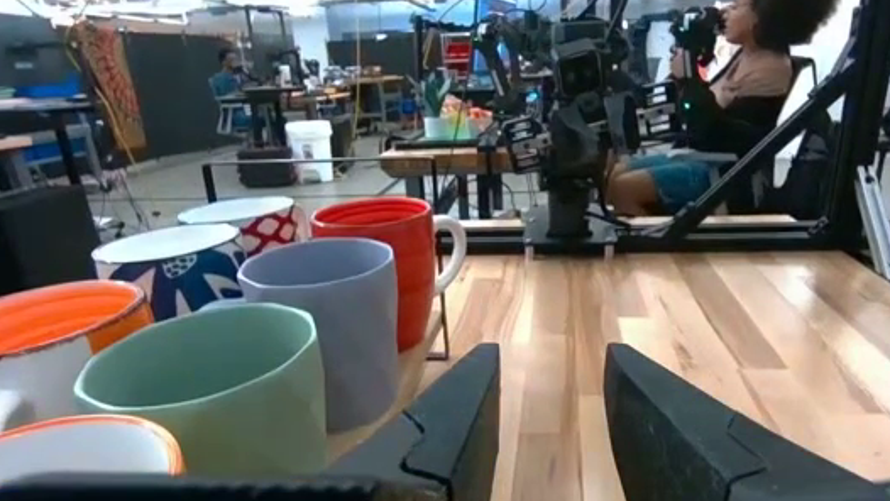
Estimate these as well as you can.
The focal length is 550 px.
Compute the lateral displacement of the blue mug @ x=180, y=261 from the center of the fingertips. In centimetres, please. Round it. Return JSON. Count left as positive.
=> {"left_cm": 20}
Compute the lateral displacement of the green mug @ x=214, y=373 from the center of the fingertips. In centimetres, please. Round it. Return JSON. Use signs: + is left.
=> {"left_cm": 15}
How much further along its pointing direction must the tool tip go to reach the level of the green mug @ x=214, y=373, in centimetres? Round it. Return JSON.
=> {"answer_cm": 13}
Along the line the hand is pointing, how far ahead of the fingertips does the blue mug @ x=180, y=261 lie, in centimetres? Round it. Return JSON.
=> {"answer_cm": 20}
